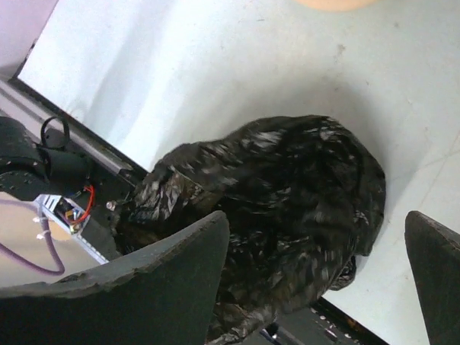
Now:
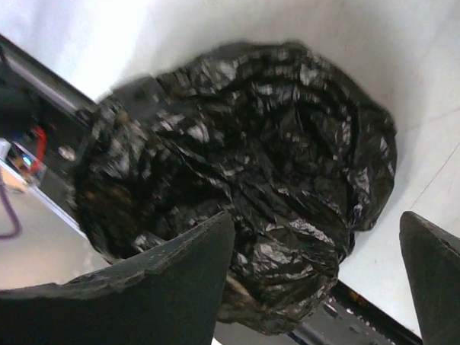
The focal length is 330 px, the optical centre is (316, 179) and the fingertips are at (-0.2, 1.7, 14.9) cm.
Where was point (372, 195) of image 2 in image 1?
[370, 222]
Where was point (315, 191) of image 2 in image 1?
[325, 219]
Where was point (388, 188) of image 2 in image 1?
[381, 219]
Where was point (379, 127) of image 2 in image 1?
[375, 172]
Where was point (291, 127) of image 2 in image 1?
[312, 172]
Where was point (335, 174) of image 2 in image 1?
[342, 206]
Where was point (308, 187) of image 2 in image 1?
[320, 217]
